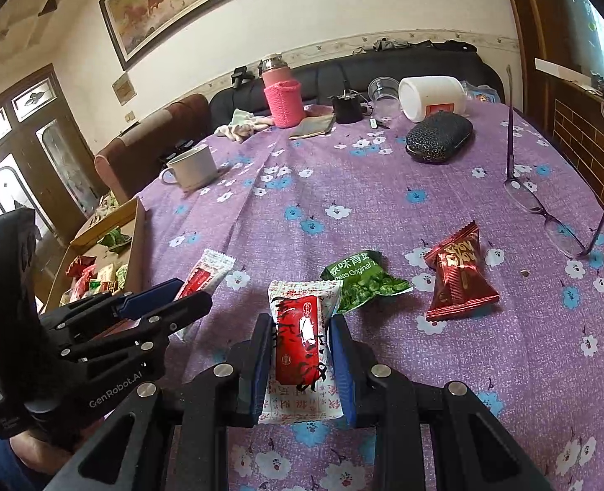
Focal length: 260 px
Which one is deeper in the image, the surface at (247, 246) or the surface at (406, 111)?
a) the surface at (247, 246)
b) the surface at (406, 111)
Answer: b)
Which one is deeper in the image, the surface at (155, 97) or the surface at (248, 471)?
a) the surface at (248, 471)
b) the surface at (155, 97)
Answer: b)
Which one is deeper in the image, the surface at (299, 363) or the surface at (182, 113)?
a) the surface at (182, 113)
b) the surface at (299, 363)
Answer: a)
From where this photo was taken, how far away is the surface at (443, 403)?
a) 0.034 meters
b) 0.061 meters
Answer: b)
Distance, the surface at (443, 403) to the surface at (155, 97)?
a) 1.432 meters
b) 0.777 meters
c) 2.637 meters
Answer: c)
